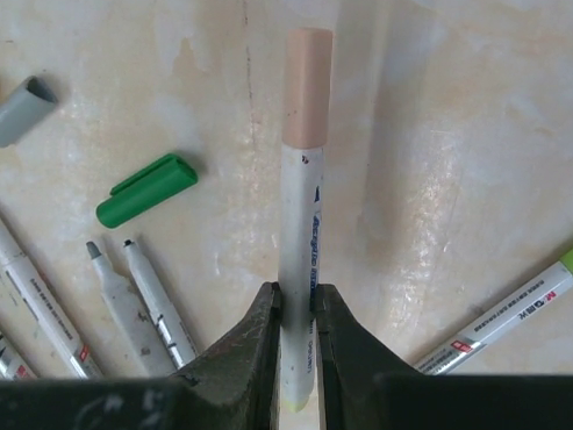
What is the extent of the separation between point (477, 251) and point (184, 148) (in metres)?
0.117

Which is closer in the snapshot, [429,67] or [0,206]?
[429,67]

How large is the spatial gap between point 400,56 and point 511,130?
4.7 centimetres

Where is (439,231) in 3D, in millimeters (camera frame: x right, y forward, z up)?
(58, 168, -6)

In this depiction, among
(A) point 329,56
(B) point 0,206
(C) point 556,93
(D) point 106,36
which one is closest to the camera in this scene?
(A) point 329,56

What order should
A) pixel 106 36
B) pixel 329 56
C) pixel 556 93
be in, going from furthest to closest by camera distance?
pixel 106 36, pixel 556 93, pixel 329 56

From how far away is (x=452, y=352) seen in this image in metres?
0.172

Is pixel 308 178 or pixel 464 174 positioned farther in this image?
pixel 464 174

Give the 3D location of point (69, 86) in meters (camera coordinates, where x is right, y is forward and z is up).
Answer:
(-0.081, 0.177, 0.048)

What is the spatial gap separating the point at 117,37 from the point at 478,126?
0.434 ft

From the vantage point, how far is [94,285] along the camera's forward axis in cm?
20.0

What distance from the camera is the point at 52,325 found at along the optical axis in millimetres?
199

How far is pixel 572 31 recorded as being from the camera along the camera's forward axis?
14.3 centimetres

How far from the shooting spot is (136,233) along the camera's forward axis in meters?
0.189

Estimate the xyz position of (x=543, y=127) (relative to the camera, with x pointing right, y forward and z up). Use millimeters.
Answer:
(89, 152, 30)

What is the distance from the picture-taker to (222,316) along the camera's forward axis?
0.634ft

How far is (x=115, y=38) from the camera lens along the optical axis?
0.169 meters

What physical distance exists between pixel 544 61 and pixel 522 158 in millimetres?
33

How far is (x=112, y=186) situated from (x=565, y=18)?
17.3 centimetres

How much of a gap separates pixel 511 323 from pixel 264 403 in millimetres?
125

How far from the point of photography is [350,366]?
0.260 ft

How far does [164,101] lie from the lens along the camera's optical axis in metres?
0.172
